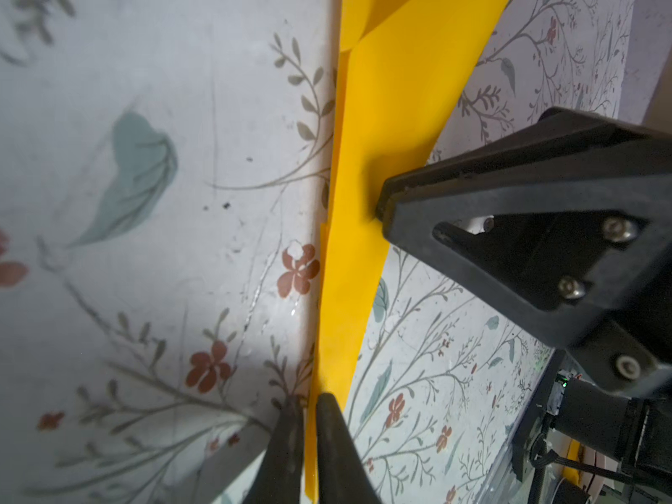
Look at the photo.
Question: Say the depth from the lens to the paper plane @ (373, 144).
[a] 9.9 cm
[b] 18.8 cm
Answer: a

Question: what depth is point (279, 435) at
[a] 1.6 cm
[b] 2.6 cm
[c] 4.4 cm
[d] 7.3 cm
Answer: d

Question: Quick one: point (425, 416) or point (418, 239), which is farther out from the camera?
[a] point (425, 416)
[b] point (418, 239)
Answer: a

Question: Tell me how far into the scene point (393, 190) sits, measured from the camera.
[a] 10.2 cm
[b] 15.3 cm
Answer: a

